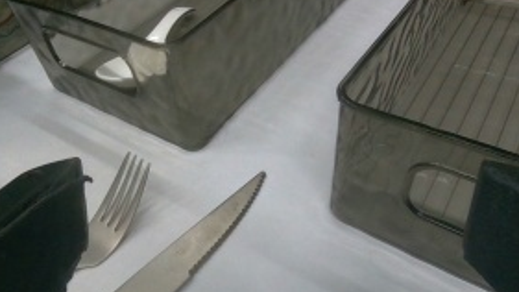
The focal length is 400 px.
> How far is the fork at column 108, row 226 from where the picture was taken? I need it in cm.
about 21.2 centimeters
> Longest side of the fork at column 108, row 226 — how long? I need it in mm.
about 61 millimeters
